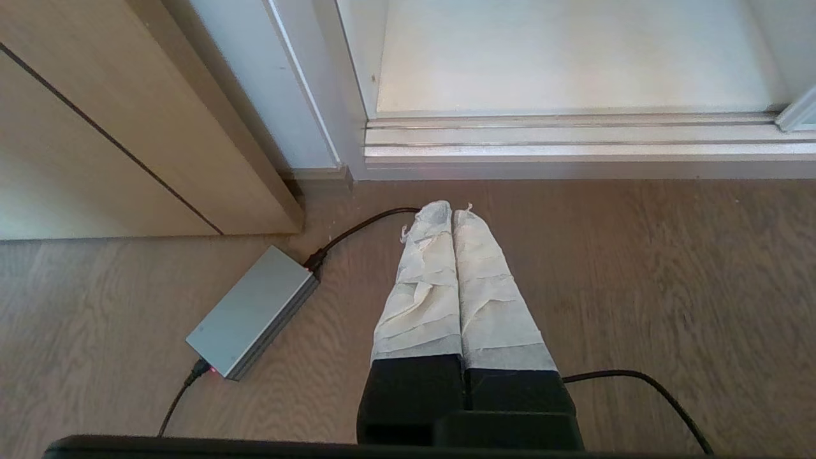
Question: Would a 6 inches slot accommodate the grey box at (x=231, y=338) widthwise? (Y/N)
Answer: Y

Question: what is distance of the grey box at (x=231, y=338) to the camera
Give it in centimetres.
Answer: Around 66.0 centimetres.

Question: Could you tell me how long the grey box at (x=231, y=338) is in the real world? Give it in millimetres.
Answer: I'd put the grey box at (x=231, y=338) at 204 millimetres.

